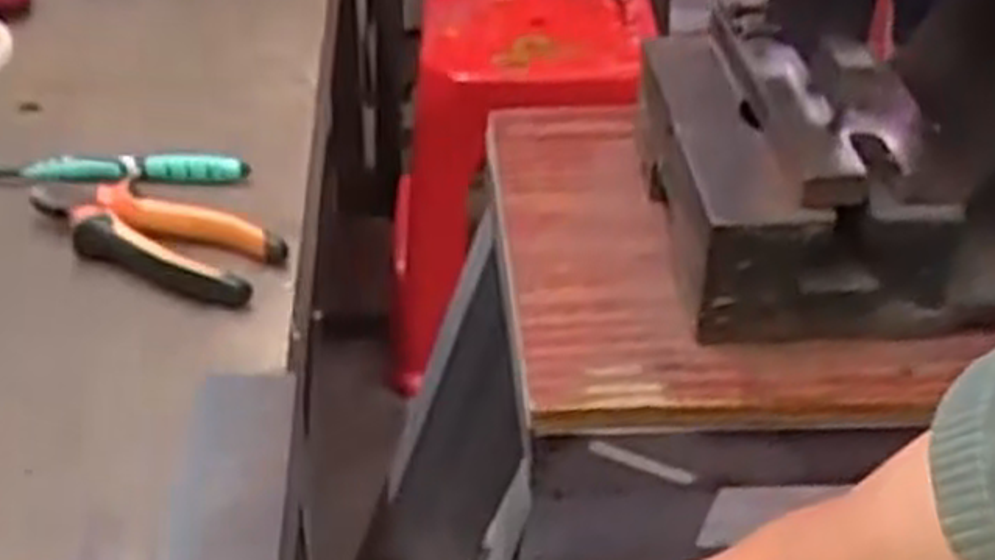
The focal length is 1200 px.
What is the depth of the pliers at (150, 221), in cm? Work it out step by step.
Edges: (38, 186), (281, 266)
Physical span across the line of sight ≈ 14.0 cm
Span in the image = √((281 - 38)² + (266 - 186)²) = 256 px
Depth = focal length · physical span / span in the image = 1200 · 14.0 / 256 = 65.6 cm
